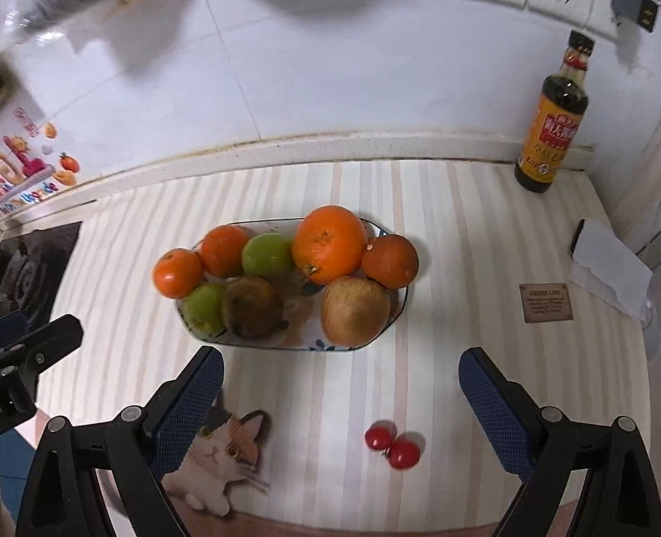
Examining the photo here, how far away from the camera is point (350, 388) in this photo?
0.969 feet

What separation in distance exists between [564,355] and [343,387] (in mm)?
259

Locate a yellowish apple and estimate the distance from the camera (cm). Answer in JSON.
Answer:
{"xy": [353, 309], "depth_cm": 25.4}

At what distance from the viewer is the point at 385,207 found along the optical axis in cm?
39.0

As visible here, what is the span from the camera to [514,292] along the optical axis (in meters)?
0.310

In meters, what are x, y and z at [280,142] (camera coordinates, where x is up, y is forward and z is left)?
(0.187, 0.421, 0.076)

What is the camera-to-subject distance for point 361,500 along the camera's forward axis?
0.238 meters

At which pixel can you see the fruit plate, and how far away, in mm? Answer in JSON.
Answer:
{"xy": [302, 314], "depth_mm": 332}

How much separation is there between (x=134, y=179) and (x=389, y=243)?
1.649ft

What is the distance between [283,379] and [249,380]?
40mm

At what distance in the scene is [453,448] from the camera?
0.249 meters

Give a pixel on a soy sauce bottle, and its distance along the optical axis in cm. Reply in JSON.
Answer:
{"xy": [550, 127], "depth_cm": 27.0}

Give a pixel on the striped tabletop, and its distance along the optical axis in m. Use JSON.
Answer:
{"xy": [465, 234], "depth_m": 0.354}

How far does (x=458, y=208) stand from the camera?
0.373 metres

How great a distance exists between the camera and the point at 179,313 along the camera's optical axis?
33.1 centimetres

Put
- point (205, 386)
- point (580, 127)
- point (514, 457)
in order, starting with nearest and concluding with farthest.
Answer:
point (514, 457), point (205, 386), point (580, 127)

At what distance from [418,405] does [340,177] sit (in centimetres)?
31.5

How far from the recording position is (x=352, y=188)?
412 mm

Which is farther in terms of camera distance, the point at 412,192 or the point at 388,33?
the point at 412,192

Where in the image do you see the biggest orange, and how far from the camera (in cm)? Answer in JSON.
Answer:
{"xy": [328, 243], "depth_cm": 28.4}

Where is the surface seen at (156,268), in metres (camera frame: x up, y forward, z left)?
(-0.001, 0.309, 0.200)
